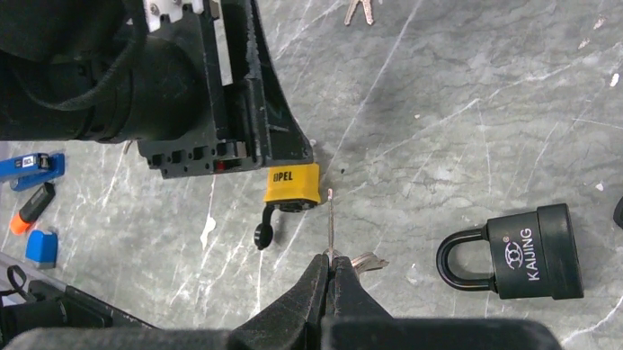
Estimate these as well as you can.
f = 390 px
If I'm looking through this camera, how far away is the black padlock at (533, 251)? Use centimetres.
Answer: 23.6cm
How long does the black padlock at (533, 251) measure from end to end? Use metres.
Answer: 0.087m
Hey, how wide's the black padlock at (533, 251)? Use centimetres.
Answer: 5.2cm
